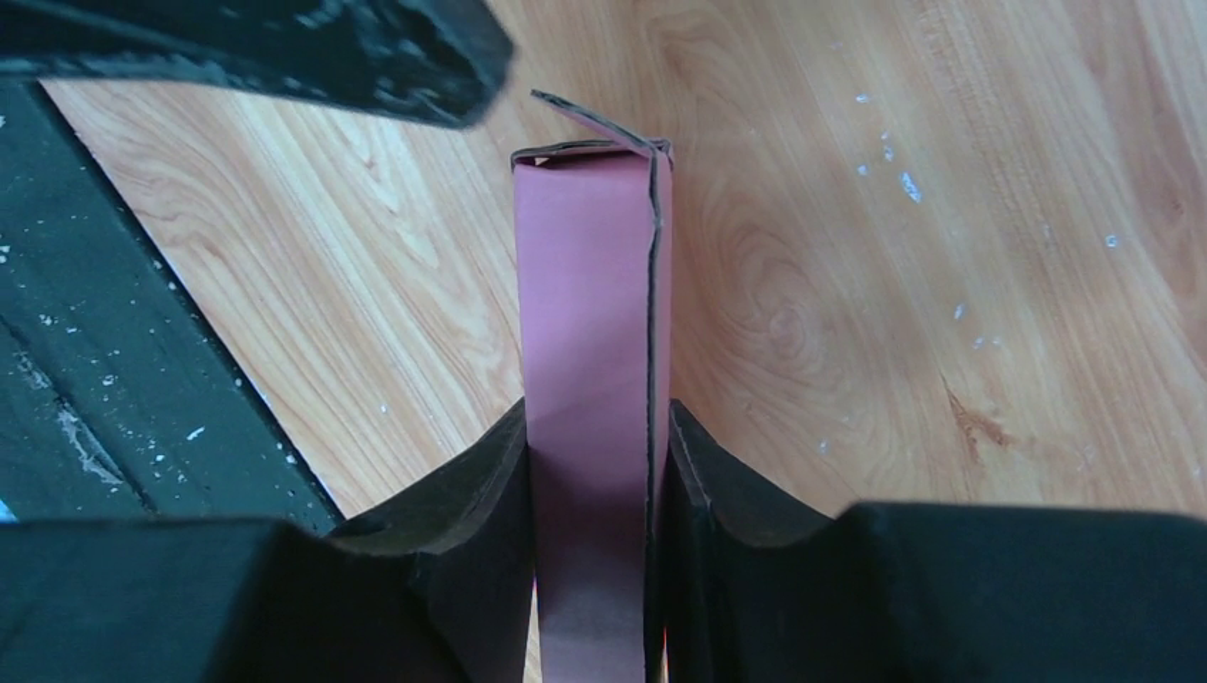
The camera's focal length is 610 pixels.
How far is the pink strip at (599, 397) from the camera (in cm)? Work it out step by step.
Actual size ≈ 2.4 cm
Edge pixels: (525, 397), (668, 397)
Apparent size = 668 - 525 = 143 px
Distance from the camera = focal length · actual size / apparent size = 610 · 2.4 / 143 = 10.2 cm
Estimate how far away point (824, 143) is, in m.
0.162
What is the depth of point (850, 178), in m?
0.164
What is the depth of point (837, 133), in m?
0.161
